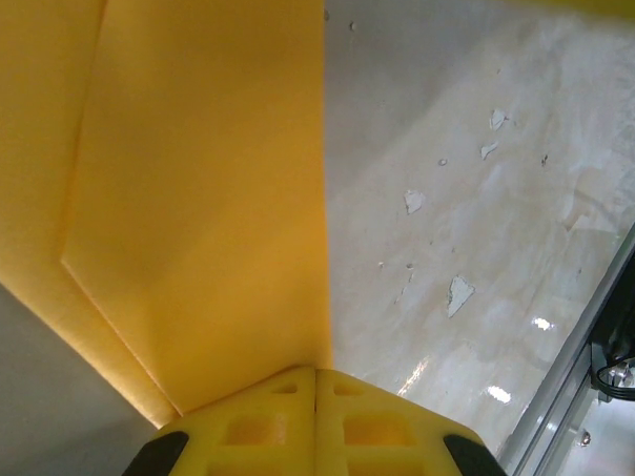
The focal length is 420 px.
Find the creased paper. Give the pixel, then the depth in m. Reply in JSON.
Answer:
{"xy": [192, 194], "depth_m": 0.066}

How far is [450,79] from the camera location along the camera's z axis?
11.1 centimetres

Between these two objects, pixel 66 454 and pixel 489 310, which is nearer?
pixel 66 454

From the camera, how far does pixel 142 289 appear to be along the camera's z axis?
0.208 ft

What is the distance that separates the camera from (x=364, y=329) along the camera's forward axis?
0.105 meters

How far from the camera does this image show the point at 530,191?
6.17 inches

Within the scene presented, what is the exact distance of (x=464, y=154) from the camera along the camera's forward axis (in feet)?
0.399

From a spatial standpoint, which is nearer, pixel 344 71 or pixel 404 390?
pixel 344 71

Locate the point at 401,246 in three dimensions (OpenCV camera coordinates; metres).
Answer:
(0.022, 0.002, 0.109)

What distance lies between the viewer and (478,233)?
0.136 metres

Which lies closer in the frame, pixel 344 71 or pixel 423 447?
pixel 423 447

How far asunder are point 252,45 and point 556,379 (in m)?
0.235

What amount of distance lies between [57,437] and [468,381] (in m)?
0.133

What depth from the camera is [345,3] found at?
0.271ft

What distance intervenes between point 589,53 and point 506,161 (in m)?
0.077

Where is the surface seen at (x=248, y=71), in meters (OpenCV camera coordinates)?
(-0.011, -0.028, 0.069)

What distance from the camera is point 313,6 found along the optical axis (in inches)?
3.00

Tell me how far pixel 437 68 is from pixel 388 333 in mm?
71
